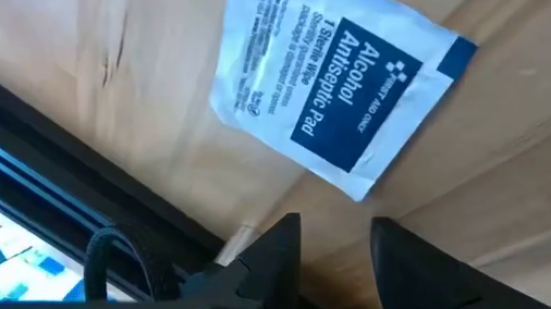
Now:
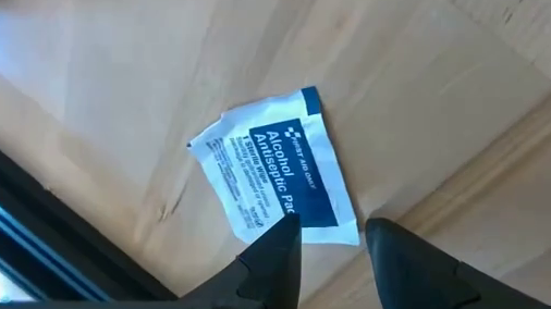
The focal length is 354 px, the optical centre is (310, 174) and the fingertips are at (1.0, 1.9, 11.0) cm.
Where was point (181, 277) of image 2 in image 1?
[145, 162]
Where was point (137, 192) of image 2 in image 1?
[66, 38]
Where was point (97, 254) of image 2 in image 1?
[39, 140]
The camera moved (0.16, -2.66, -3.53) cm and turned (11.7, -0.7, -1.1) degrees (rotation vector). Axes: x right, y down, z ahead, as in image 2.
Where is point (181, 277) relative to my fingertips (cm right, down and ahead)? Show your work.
In image 1: (145, 162)
Lens distortion: small
Corrected for the turn = (145, 162) rotated by (-11.7, 0.7, 1.1) degrees = (148, 232)
Parallax in y = 232 - 277 = -45 px
Pixels from centre = 232 - 174 = 58 px
Depth = (focal length * move down - pixels from centre * move ahead) / parallax = (354 * (-2.66) - 58 * (-3.53)) / (-45) = (-941.64 - (-204.74)) / (-45) = -736.9 / (-45) = 16.4 cm
Right of the camera = (x - centre x) * depth / focal length = (181 - 310) * 16.4 / 354 = -6.0 cm
Down from the camera = (y - centre y) * depth / focal length = (277 - 174) * 16.4 / 354 = 4.8 cm
From the fingertips = (right, down, depth) - fingertips = (-6.0, 4.8, 16.4) - (1.0, 1.9, 11.0) = (-7.0, 2.9, 5.4) cm
Between the fingers? no
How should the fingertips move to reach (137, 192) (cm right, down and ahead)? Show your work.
In image 1: (66, 38)
Lens distortion: small
Corrected for the turn = (66, 38) rotated by (-11.7, 0.7, 1.1) degrees = (87, 112)
Parallax in y = 112 - 192 = -80 px
Pixels from centre = 112 - 174 = -62 px
Depth = (focal length * move down - pixels from centre * move ahead) / parallax = (354 * (-2.66) - (-62) * (-3.53)) / (-80) = (-941.64 - 218.86) / (-80) = -1160.5 / (-80) = 14.5 cm
Right of the camera = (x - centre x) * depth / focal length = (137 - 310) * 14.5 / 354 = -7.1 cm
Down from the camera = (y - centre y) * depth / focal length = (192 - 174) * 14.5 / 354 = 0.7 cm
From the fingertips = (right, down, depth) - fingertips = (-7.1, 0.7, 14.5) - (1.0, 1.9, 11.0) = (-8.1, -1.2, 3.5) cm
Between the fingers? no
